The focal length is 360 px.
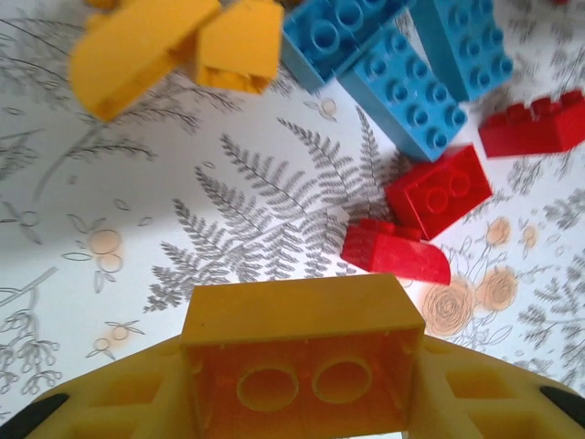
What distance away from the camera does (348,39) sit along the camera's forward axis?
16.2 cm

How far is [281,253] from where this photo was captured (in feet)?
0.604

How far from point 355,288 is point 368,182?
0.388 feet

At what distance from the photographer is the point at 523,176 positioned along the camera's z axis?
8.92 inches

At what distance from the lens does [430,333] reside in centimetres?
21.7

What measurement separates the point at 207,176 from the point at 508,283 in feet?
0.663

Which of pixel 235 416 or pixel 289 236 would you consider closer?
pixel 235 416

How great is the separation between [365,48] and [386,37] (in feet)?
0.044

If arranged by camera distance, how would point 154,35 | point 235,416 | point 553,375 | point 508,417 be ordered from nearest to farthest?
point 508,417
point 235,416
point 154,35
point 553,375

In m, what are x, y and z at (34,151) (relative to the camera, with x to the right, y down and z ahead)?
(-0.109, -0.029, 0.147)

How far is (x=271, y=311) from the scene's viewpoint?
78 millimetres

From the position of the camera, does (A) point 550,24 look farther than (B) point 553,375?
No

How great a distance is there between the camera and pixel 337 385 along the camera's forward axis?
79mm

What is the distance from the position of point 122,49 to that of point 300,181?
9.5cm

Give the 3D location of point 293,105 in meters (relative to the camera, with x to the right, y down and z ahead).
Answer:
(-0.001, -0.057, 0.178)

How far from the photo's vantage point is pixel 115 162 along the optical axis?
157 millimetres

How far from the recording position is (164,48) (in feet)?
0.422

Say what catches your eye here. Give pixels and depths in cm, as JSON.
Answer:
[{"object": "orange-yellow brick", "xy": [302, 315], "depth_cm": 7.6}]
